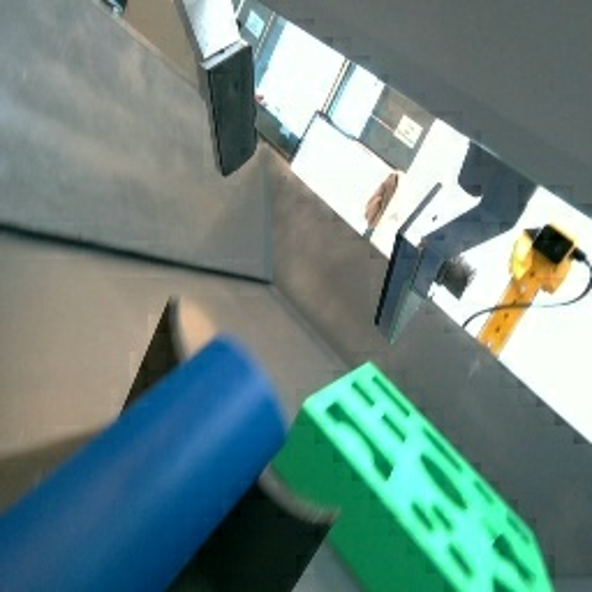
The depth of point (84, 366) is 237 mm.
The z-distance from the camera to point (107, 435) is 135 mm.
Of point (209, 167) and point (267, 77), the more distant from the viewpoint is point (267, 77).
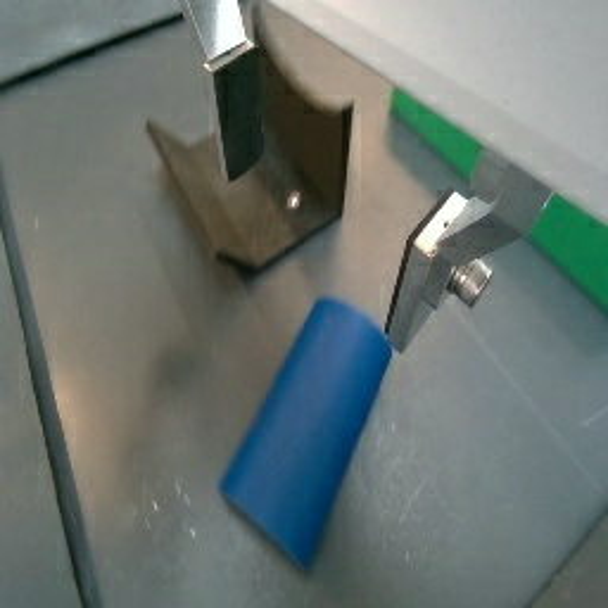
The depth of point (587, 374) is 231 mm.
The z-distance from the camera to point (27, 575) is 168 mm.
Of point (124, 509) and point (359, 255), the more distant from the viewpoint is point (359, 255).
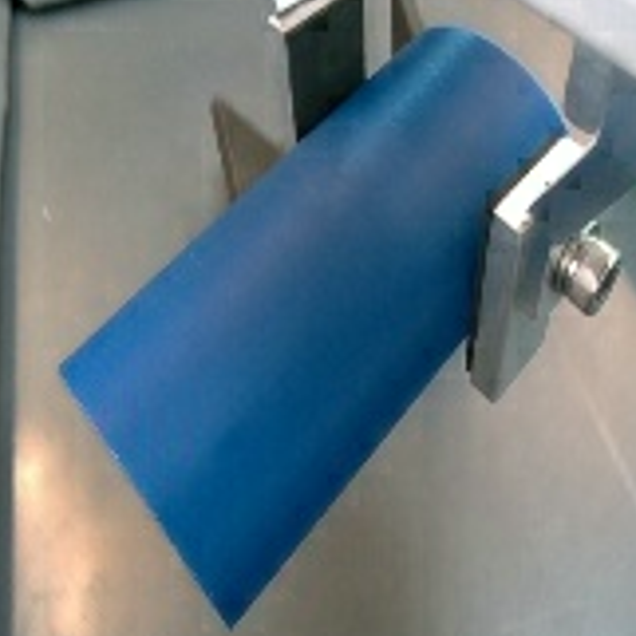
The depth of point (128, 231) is 342 mm.
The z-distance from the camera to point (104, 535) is 253 mm.
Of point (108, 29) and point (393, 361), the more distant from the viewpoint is point (108, 29).
